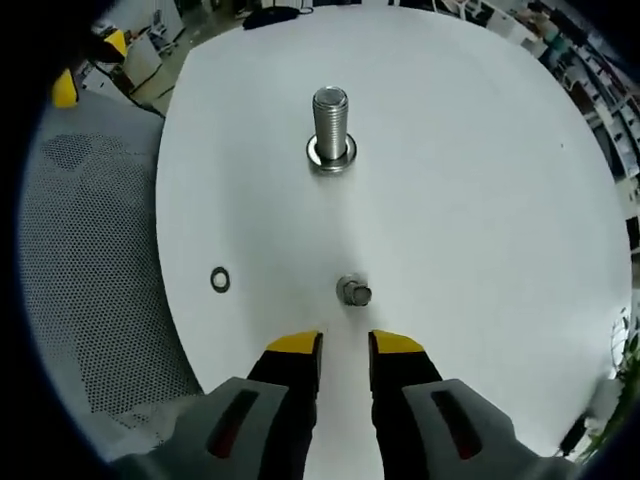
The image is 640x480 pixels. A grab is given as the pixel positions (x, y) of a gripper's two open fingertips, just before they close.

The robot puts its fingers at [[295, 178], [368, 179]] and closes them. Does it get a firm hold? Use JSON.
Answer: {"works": false, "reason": "misses"}

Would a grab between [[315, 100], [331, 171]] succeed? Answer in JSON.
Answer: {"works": true}

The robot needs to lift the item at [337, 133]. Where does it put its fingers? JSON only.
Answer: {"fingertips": [[299, 132], [363, 131]]}

